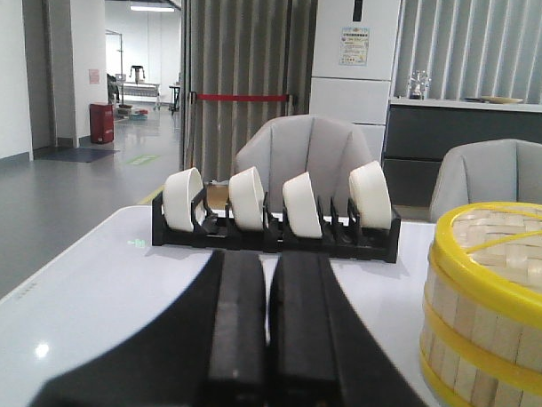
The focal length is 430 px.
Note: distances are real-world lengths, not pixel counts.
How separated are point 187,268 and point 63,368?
0.244 metres

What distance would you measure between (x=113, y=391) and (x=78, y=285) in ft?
1.895

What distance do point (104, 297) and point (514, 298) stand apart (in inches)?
17.98

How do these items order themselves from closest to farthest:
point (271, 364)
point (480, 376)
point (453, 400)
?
point (271, 364) < point (480, 376) < point (453, 400)

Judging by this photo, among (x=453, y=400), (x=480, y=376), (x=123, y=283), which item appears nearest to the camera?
(x=480, y=376)

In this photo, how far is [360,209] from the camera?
716 mm

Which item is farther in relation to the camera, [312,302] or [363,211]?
[363,211]

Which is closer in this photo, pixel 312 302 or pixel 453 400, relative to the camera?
pixel 312 302

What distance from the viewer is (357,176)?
0.724m

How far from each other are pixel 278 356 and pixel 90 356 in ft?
1.402

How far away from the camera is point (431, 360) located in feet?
1.405

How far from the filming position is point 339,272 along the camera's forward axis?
2.203 ft

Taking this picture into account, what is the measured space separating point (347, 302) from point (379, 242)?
0.654 m

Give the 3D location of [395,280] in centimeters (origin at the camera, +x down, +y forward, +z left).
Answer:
(11.4, 65.6, -18.5)

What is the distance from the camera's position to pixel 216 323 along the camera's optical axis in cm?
8.6

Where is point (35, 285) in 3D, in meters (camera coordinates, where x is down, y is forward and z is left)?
(0.107, 0.580, 0.308)

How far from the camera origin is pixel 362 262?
2.327 feet

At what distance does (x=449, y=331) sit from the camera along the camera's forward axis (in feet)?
1.295

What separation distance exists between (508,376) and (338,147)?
120.8cm

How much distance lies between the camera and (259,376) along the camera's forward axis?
0.076 metres

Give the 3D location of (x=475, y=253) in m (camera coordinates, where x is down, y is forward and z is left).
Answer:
(0.043, 0.378, -0.175)

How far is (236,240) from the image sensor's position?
0.722m

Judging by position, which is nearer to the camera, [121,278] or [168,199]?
[121,278]
